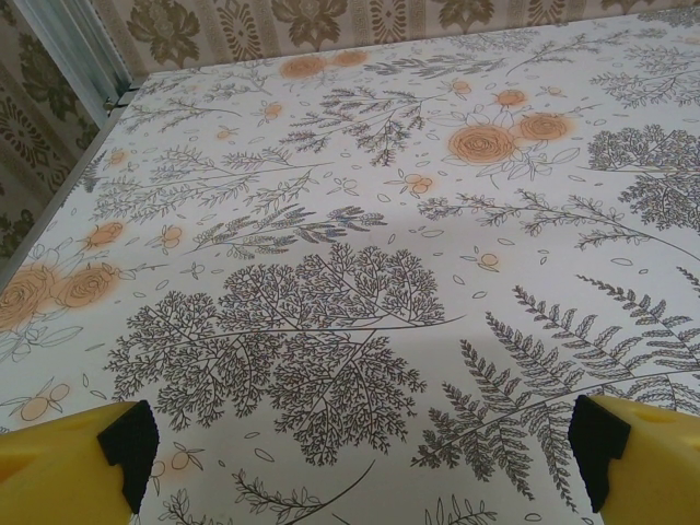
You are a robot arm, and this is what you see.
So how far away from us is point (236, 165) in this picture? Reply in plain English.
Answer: The camera is separated from point (236, 165) by 28.3 cm.
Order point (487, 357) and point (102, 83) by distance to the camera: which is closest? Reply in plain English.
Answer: Between point (487, 357) and point (102, 83), the one that comes first in depth is point (487, 357).
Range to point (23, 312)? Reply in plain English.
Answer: The camera sees point (23, 312) at a depth of 22.4 cm.
